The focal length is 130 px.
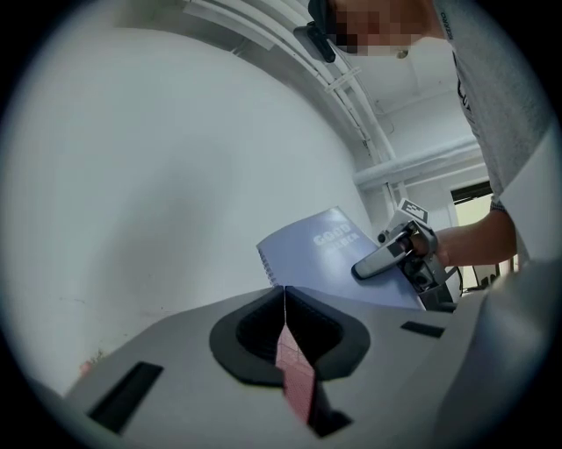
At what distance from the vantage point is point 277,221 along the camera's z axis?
1.706ft

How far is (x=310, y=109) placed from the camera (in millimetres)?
918

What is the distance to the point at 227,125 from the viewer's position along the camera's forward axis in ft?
1.379

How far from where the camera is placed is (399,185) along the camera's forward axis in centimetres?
112.9

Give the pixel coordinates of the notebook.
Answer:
(325,254)

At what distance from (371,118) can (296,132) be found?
1071 millimetres

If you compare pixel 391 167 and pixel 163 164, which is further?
pixel 391 167

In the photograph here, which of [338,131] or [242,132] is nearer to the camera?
[242,132]

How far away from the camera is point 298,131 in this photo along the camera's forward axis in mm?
723

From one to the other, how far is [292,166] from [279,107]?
0.412 metres

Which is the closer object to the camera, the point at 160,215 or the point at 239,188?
the point at 160,215

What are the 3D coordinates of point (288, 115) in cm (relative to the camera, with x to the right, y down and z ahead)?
(4.3, -66.2, 68.9)

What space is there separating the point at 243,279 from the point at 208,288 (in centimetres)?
11.1

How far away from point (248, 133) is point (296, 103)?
65.8 centimetres

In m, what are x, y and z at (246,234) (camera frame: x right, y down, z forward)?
(-0.115, 0.041, 0.424)

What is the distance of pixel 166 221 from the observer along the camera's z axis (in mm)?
275

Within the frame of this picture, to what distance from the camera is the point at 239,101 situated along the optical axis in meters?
0.465

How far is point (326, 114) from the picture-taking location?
113.8 cm
